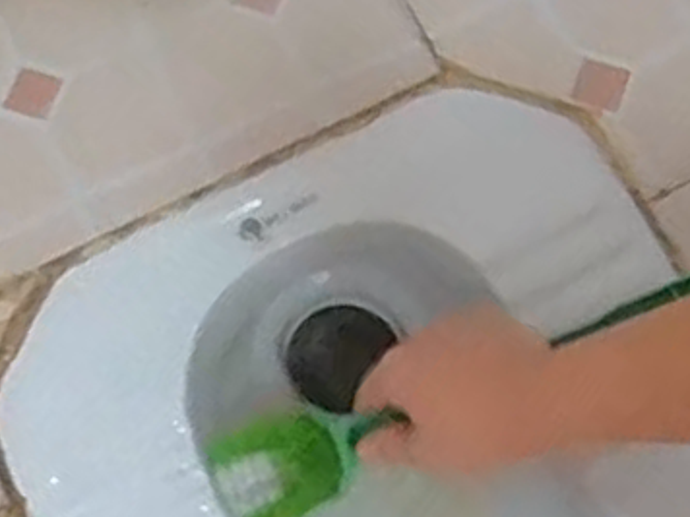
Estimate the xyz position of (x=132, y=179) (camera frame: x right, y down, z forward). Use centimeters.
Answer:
(-12.4, -4.7, 69.9)

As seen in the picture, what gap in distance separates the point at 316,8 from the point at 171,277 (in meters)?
0.186

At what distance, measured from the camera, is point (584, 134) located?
0.677 meters

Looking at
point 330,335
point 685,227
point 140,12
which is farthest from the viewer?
point 330,335

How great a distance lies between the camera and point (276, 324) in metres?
0.798

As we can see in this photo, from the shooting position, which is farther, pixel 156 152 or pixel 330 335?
pixel 330 335

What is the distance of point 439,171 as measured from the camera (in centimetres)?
68.8

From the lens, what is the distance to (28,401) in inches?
26.18

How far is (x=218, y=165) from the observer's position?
69.8 cm

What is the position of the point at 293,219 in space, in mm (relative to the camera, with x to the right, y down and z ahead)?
(-30, -23, 690)

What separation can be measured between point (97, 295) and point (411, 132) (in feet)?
0.670

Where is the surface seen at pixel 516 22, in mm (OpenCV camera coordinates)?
(103, -142, 699)

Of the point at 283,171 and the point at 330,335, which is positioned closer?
the point at 283,171

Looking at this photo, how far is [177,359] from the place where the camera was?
67.7 cm

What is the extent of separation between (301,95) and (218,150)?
0.059 meters

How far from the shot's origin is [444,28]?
70.5 centimetres

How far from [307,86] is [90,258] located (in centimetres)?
16.2

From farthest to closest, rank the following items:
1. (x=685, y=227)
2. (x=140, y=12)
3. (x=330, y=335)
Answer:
(x=330, y=335) > (x=140, y=12) > (x=685, y=227)

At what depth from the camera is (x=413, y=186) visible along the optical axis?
68.6 cm

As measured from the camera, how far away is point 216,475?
651mm

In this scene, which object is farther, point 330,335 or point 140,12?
point 330,335

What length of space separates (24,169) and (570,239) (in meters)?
0.321

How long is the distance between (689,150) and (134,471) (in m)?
0.361
